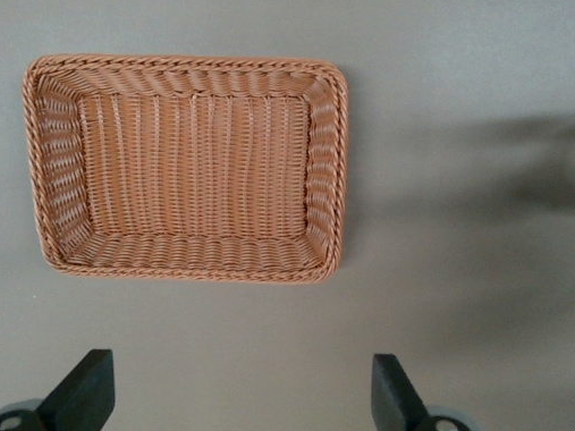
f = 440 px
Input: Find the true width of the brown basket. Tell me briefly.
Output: Somewhere near 24.3 cm.
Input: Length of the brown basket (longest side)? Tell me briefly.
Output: Around 34.5 cm, longest side.
